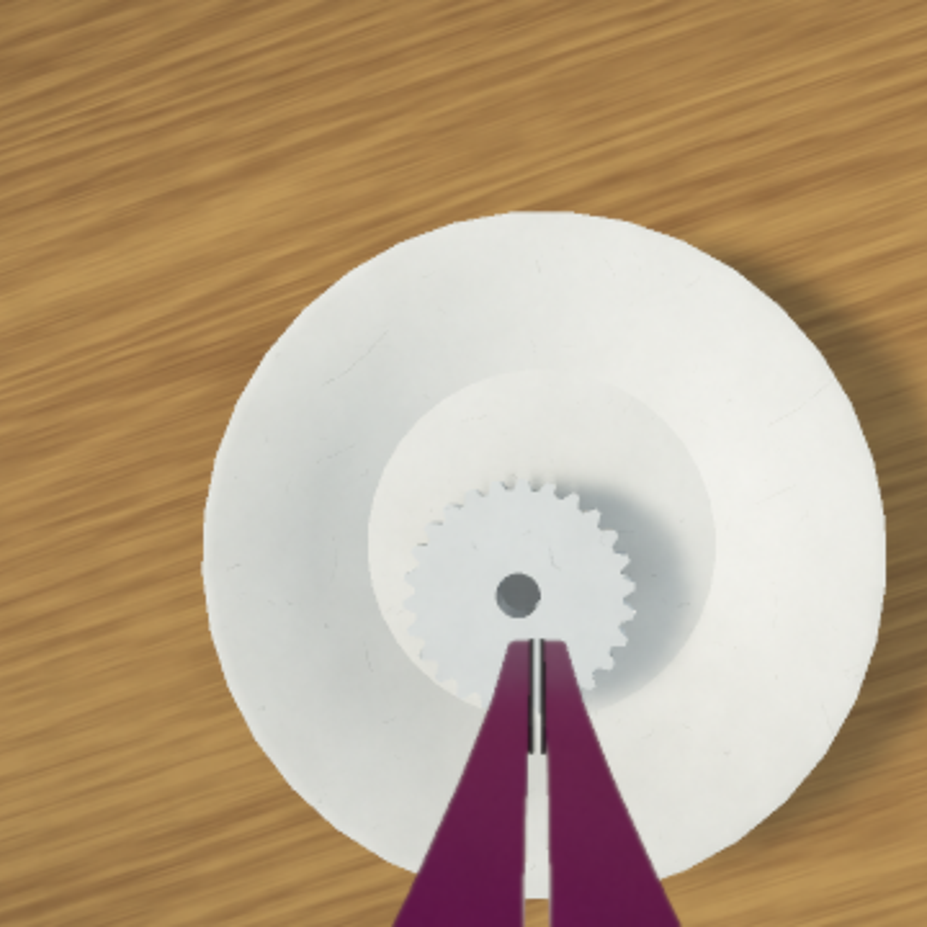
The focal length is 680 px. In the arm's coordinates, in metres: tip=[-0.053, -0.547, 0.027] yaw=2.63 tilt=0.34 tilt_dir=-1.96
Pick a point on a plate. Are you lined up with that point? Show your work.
Plate: pixel (590, 410)
Spot straight below the gripper: (549, 589)
Error right in the picture ≈ 0.010 m
Error up in the picture ≈ 0.043 m
Picture right, in the arm's axes = (cos(yaw), sin(yaw)) = (cos(2.63), sin(2.63)) = (-0.872, 0.490)
Picture up, in the arm's axes = (-sin(yaw), cos(yaw)) = (-0.490, -0.872)
Move = error right × picture right + error up × picture up = 0.010 × (-0.872, 0.490) + 0.043 × (-0.490, -0.872) = (-0.030, -0.033) m
Target = tip + move = (-0.053, -0.547) + (-0.030, -0.033) = (-0.083, -0.580) m
Distance to move = √((-0.030)² + (-0.033)²) = 0.045 m
Lined up (within 0.02 m)? 0.045 ≥ 0.02, so no
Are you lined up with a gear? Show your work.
Gear: pixel (498, 549)
Spot straight below the gripper: (549, 589)
Error right in the picture ≈ -0.012 m
Error up in the picture ≈ 0.009 m
Picture right, in the arm's axes = (cos(yaw), sin(yaw)) = (cos(2.63), sin(2.63)) = (-0.872, 0.490)
Picture up, in the arm's axes = (-sin(yaw), cos(yaw)) = (-0.490, -0.872)
Move = error right × picture right + error up × picture up = -0.012 × (-0.872, 0.490) + 0.009 × (-0.490, -0.872) = (0.006, -0.014) m
Target = tip + move = (-0.053, -0.547) + (0.006, -0.014) = (-0.047, -0.561) m
Distance to move = √(0.006² + (-0.014)²) = 0.015 m
Lined up (within 0.02 m)? 0.015 < 0.02, so yes
